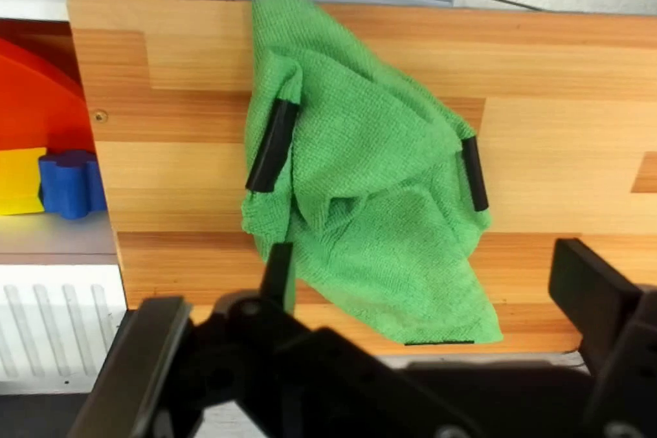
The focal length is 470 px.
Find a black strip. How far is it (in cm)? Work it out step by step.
Pixel: (271, 155)
Endpoints: (259, 191), (289, 101)
Apparent size = sqrt((289 - 259)**2 + (191 - 101)**2) = 95 px
Physical size ~ 4.7 cm
Depth = focal length * physical size / apparent size = 470 * 4.7 / 95 = 23.3 cm
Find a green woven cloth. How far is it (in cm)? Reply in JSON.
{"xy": [369, 207], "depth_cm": 27.7}
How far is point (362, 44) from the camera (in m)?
0.24
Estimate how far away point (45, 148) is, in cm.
35.7
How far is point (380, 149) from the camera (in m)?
0.25
